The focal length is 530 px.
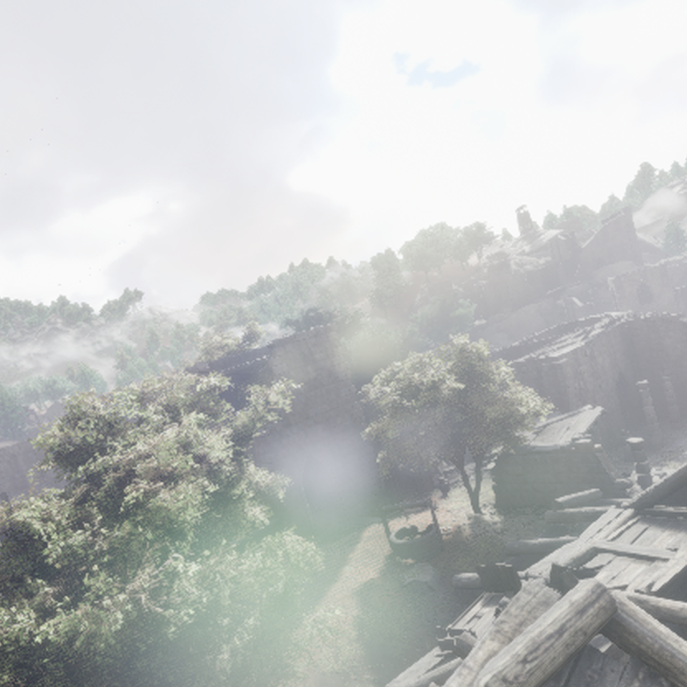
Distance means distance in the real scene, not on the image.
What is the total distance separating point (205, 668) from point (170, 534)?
250 centimetres

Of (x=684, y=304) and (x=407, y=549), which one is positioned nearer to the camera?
(x=407, y=549)

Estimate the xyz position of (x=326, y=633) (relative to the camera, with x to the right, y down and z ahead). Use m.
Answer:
(-0.34, 5.63, 9.62)

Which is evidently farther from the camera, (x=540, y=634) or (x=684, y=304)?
(x=684, y=304)

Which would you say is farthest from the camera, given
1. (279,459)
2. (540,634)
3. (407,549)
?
(279,459)

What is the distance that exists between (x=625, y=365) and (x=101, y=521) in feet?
114

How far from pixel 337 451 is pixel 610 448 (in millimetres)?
18163

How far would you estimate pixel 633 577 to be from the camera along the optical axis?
438 inches

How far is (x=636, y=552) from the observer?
11.9 metres

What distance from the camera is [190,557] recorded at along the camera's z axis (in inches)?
419

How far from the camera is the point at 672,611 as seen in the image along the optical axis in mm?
9362

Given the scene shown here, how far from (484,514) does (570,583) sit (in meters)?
12.2

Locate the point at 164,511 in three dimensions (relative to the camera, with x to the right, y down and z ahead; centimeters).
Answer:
(-299, 285, 858)

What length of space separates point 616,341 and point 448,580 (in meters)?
24.9

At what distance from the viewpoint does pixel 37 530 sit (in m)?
9.38

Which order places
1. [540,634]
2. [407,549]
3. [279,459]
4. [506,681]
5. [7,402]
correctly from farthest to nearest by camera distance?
1. [7,402]
2. [279,459]
3. [407,549]
4. [540,634]
5. [506,681]

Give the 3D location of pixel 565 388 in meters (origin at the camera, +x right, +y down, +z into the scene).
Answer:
(12.51, 2.77, 29.54)

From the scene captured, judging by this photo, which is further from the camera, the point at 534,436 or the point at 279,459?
the point at 534,436

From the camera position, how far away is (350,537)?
73.8 feet

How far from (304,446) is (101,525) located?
14793 mm

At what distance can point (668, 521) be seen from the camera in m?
13.4

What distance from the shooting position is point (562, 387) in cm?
2968

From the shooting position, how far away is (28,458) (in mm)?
47773
